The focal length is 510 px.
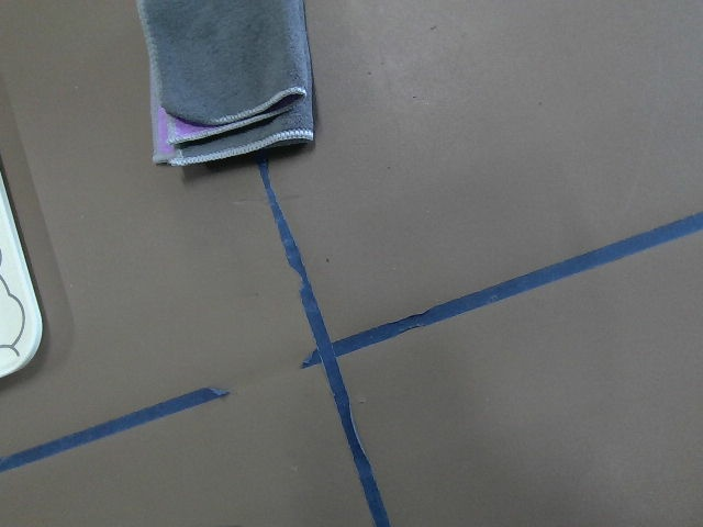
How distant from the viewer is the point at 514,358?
0.314 meters

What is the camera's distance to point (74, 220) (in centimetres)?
38.1

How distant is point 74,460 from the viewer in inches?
14.39

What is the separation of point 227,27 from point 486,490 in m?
0.350

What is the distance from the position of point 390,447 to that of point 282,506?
0.272 ft

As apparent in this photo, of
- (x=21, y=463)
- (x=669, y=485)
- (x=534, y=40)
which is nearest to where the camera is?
(x=669, y=485)

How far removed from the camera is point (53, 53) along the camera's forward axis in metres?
0.396

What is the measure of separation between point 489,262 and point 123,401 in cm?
27.2

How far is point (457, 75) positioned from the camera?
1.097 feet

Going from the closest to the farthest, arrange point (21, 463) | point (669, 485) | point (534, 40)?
point (669, 485), point (534, 40), point (21, 463)

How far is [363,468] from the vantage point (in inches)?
12.86

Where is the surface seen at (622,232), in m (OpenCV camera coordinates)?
(0.163, -0.018, 0.308)

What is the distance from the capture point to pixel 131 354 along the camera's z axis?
363mm

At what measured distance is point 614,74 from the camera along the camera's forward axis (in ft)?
1.036

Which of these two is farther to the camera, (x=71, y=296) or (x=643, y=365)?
(x=71, y=296)

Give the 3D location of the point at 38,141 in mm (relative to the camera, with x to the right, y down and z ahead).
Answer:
(-243, -94, 392)

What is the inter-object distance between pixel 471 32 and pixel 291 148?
0.467 feet

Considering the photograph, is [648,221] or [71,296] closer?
[648,221]

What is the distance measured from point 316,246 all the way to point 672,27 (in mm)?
261

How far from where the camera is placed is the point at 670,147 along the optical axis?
0.306m

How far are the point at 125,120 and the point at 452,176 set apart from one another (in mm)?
244

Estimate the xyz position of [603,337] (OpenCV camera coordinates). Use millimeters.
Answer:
(151, 46, 306)
